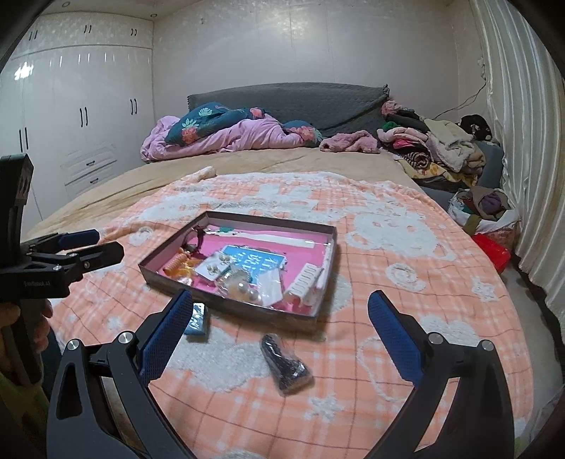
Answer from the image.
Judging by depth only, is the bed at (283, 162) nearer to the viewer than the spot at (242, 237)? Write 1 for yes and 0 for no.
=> 0
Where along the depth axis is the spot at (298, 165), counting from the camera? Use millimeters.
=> Roughly 1036 mm from the viewpoint.
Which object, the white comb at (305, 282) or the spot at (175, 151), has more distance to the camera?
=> The spot at (175, 151), by depth.
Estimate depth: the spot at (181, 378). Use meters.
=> Roughly 0.194 m.
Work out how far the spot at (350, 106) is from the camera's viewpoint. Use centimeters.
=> Depth: 173.2 cm.
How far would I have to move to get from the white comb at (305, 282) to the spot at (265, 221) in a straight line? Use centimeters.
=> I get 21.2 cm.
